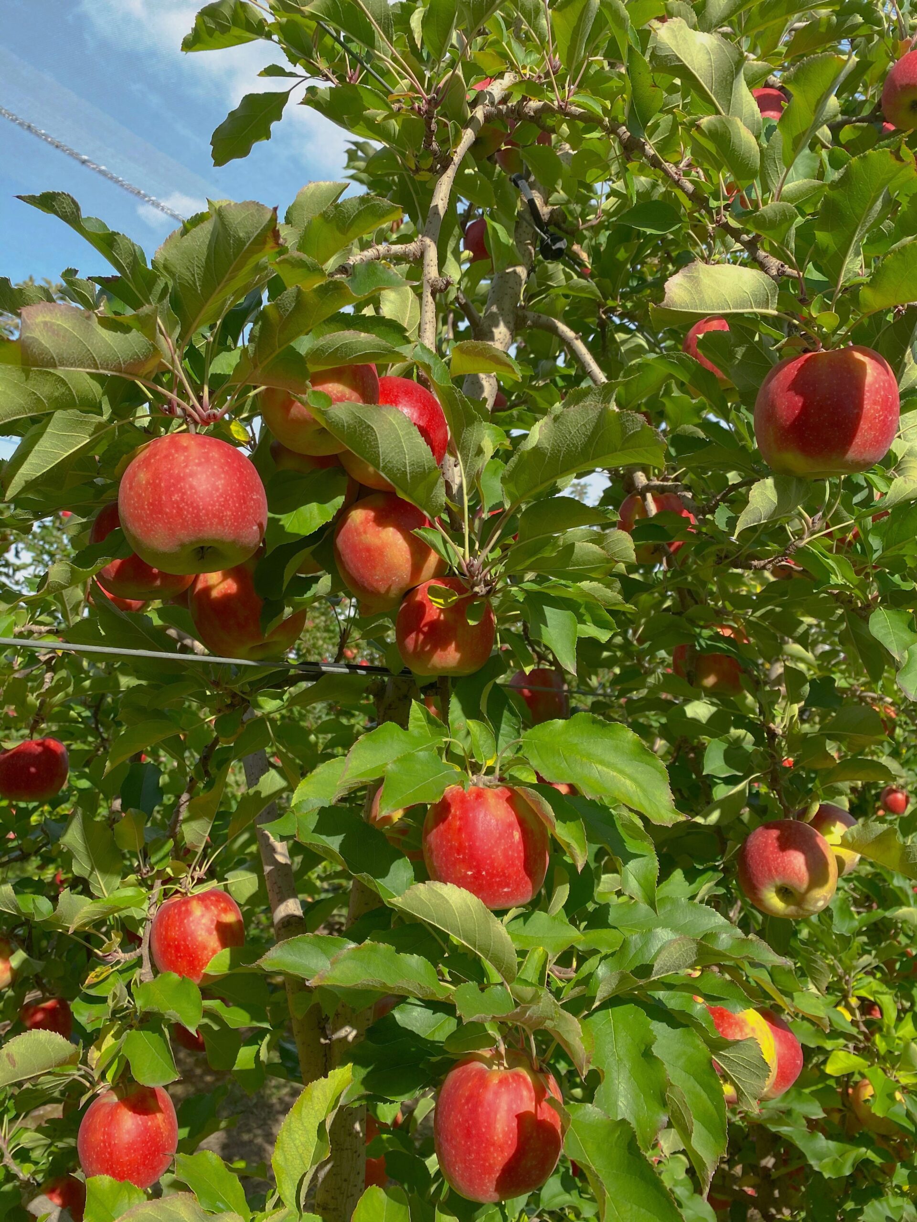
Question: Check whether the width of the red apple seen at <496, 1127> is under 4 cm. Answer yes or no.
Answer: No.

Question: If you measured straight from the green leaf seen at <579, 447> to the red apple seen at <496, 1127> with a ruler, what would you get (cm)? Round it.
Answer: 38

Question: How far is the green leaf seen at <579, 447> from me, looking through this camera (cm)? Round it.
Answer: 63

